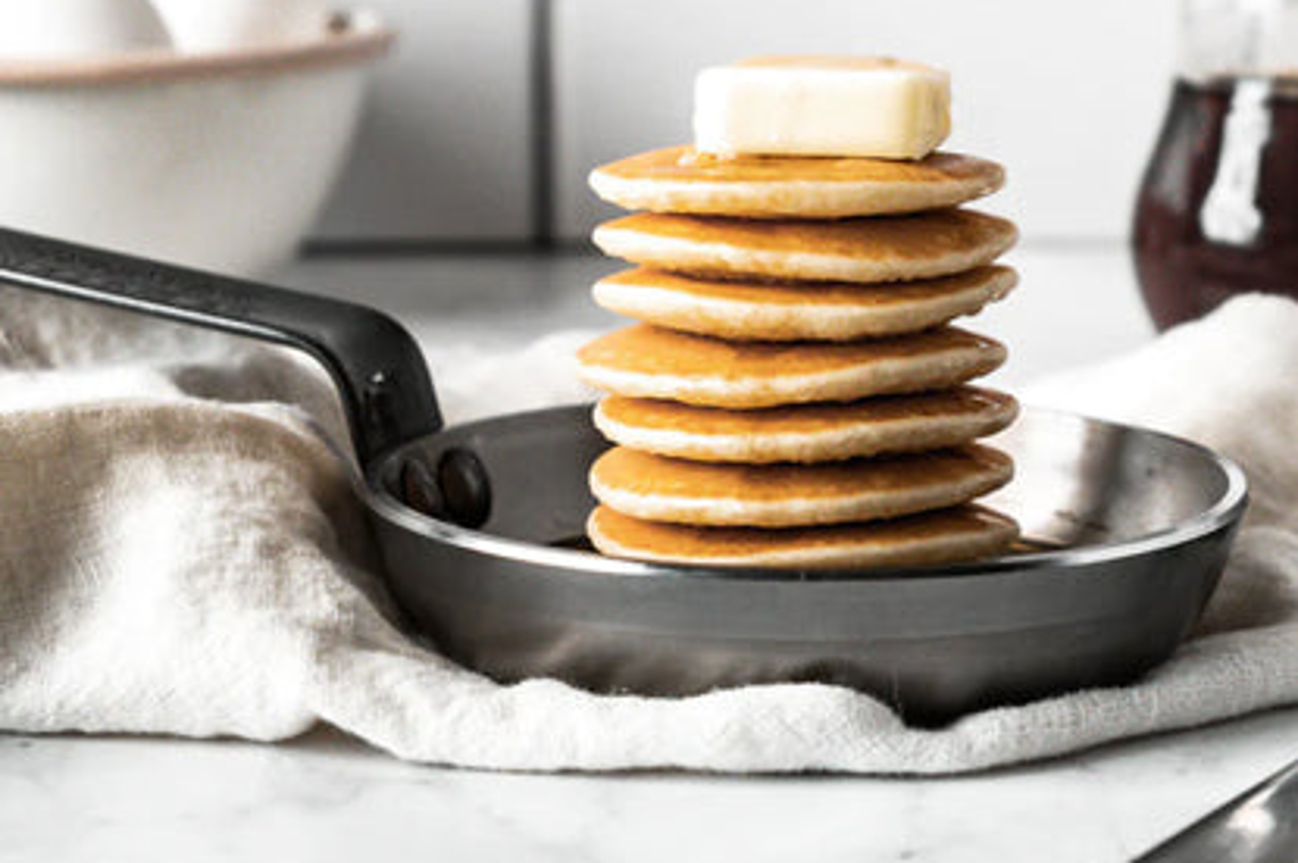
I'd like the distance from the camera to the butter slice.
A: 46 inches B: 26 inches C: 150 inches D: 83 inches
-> B
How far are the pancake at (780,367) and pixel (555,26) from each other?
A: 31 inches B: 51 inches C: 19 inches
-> C
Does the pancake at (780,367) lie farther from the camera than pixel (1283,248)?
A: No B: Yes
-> A
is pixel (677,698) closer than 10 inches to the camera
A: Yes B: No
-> B
